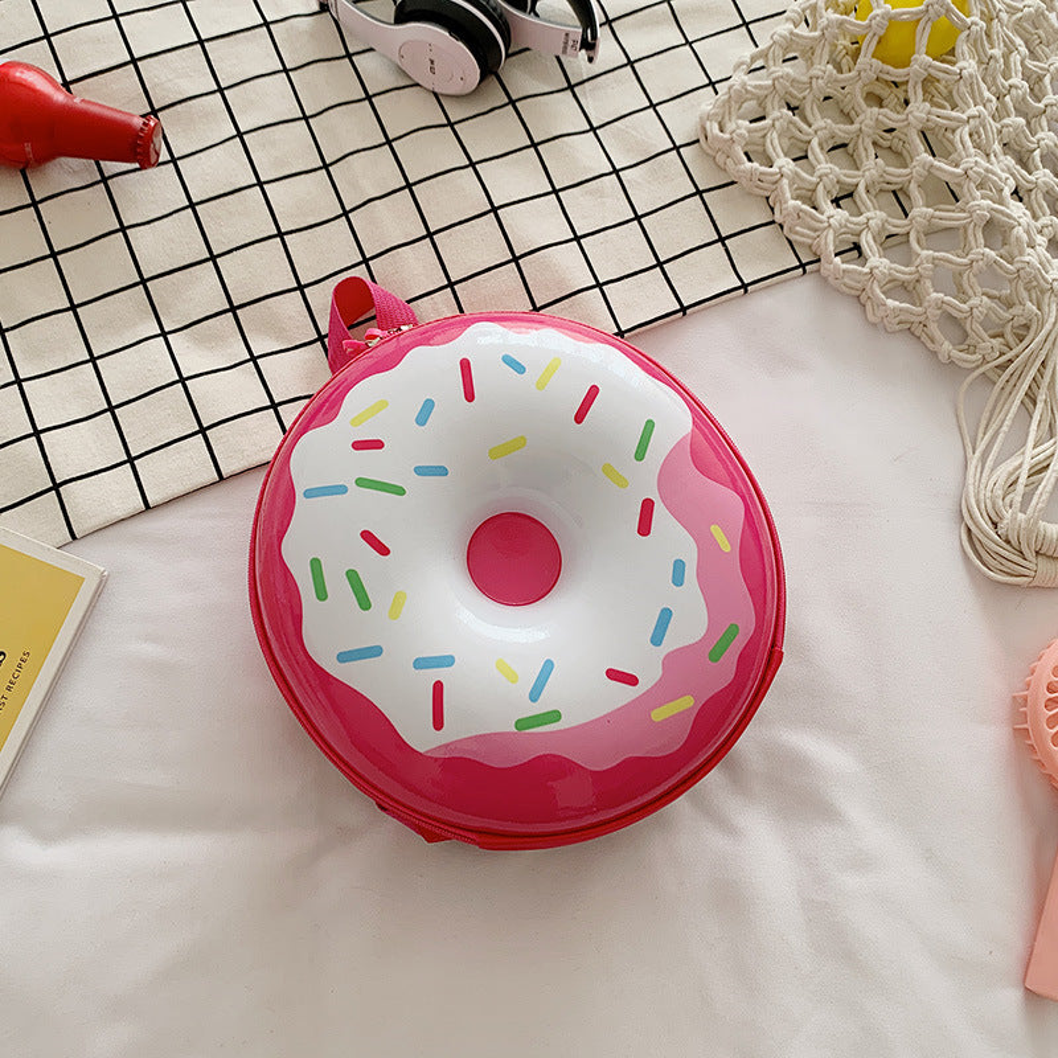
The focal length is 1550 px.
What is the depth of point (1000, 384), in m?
0.90
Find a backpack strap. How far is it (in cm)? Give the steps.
Location: (355, 310)
Edge pixels: (327, 351), (392, 294)
Span in the image = sqrt((392 - 327)^2 + (351 - 294)^2) = 86 px
Real span: about 4.7 cm
Distance from the camera = focal length * real span / span in the image = 1550 * 4.7 / 86 = 84.7 cm
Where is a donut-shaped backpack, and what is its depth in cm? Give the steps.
Location: (512, 575)
Edge pixels: (333, 298), (671, 798)
Span in the image = sqrt((671 - 333)^2 + (798 - 298)^2) = 604 px
Real span: about 29.3 cm
Distance from the camera = focal length * real span / span in the image = 1550 * 29.3 / 604 = 75.2 cm
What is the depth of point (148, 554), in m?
0.84
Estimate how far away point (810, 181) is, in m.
0.91
